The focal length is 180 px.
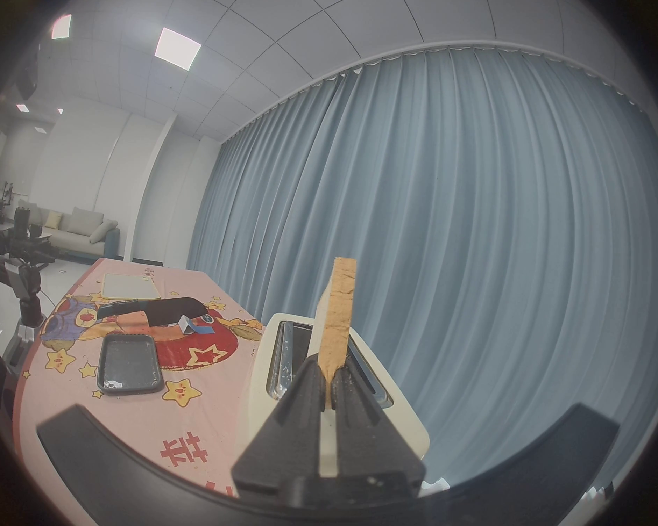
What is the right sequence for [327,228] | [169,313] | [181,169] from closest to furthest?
1. [169,313]
2. [327,228]
3. [181,169]

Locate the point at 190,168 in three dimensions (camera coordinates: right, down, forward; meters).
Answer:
(-2.807, -1.912, 2.871)

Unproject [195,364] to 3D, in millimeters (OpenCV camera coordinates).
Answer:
(-256, 194, 270)

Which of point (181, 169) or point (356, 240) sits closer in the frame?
point (356, 240)

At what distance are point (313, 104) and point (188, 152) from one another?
3207mm

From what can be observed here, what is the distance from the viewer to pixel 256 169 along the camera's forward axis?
1817 millimetres

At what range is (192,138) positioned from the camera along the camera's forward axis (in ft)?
9.16

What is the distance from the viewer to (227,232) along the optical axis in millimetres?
2000

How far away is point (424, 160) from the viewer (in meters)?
0.79

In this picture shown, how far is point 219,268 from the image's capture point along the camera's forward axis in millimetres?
2012

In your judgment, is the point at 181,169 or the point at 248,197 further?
the point at 181,169

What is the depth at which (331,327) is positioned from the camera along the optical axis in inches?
3.27

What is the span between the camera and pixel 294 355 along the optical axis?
0.16m

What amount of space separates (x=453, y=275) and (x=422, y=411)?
25.30 inches

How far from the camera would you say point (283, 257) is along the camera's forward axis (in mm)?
1255

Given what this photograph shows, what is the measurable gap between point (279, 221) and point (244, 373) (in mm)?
1222

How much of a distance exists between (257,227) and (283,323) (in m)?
1.51

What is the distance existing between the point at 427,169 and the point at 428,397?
43.16 inches

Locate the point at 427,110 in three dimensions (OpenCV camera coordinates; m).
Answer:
(0.576, -0.895, 0.782)

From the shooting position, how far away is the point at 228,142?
2.89m

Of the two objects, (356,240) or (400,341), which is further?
(356,240)

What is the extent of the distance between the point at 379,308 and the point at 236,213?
1871 mm

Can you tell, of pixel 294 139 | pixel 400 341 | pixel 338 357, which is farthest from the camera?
pixel 294 139
